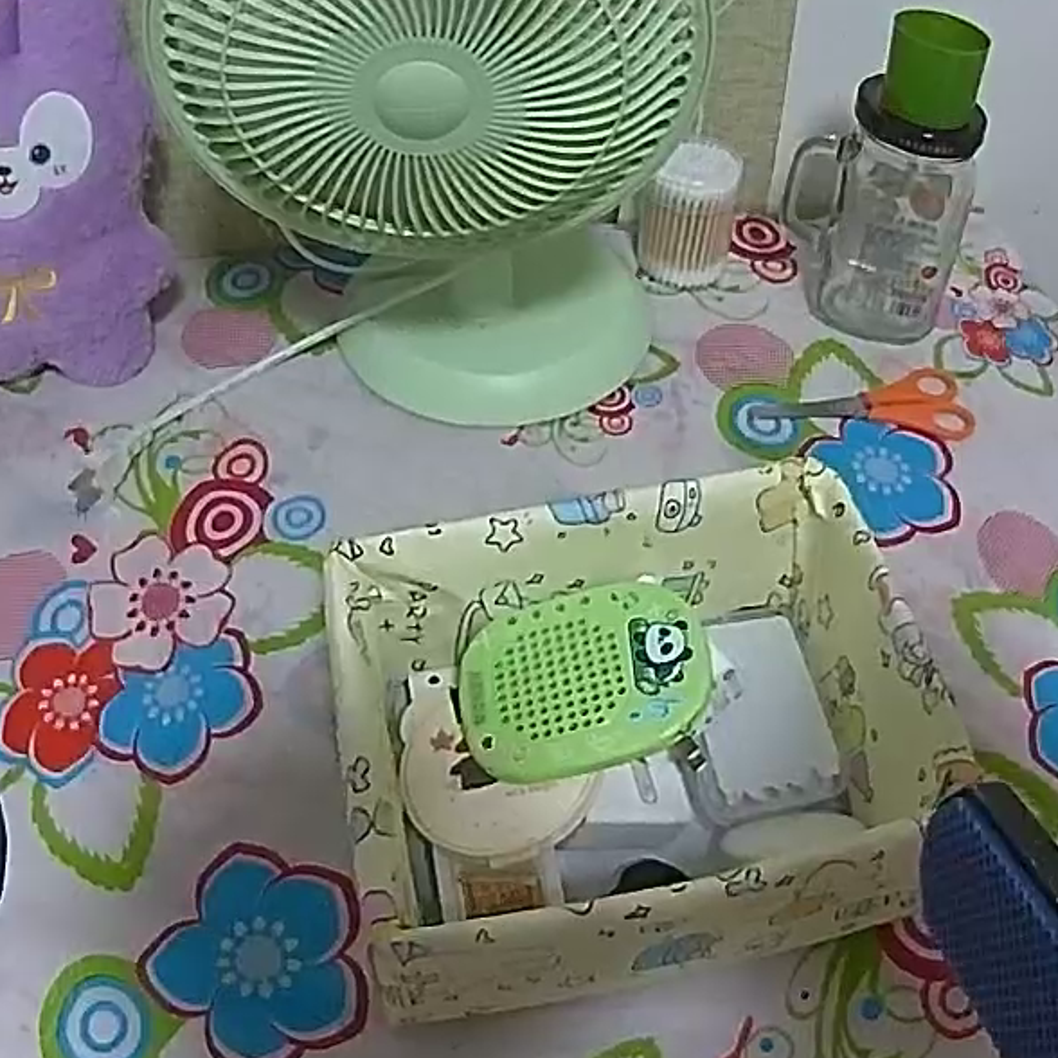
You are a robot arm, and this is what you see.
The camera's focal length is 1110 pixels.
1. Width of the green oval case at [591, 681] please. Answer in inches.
3.7
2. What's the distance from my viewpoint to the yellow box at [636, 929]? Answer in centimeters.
30.3
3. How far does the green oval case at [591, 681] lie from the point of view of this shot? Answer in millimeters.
385
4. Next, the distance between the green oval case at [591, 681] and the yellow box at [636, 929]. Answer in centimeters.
10.2
